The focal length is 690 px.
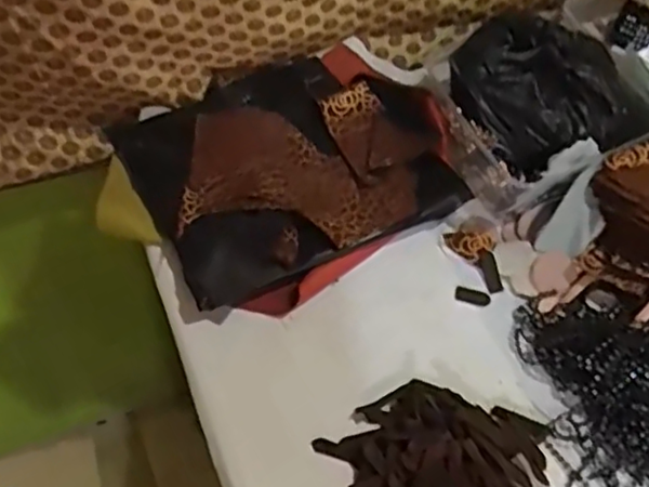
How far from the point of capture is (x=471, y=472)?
469 mm

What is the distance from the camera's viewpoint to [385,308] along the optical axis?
0.549 meters

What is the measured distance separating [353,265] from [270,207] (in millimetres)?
82

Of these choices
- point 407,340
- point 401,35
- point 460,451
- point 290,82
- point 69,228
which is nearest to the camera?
point 460,451

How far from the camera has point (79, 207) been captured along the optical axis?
780 millimetres

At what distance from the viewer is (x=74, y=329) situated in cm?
97.3

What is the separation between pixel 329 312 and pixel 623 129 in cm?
29.5

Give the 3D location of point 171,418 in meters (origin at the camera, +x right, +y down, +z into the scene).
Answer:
(-0.272, 0.311, 1.215)

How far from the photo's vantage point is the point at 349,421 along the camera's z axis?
49.5 cm

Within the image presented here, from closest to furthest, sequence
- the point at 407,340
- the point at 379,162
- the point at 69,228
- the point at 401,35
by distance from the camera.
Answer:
the point at 407,340
the point at 379,162
the point at 401,35
the point at 69,228

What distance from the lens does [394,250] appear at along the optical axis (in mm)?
581

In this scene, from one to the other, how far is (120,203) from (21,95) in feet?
0.477

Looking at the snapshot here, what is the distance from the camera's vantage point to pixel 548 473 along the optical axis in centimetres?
48.3

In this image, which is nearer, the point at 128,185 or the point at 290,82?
the point at 128,185

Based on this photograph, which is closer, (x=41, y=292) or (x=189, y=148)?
(x=189, y=148)

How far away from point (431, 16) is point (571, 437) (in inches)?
16.59

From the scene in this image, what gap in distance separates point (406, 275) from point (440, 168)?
95mm

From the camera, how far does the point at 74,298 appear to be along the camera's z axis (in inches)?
36.38

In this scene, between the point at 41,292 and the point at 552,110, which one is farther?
the point at 41,292

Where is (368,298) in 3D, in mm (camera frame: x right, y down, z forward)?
(35, 43, 552)

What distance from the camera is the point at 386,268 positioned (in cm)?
57.0

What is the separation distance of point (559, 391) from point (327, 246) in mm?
202

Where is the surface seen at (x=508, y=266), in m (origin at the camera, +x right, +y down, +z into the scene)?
(0.149, 0.019, 0.568)
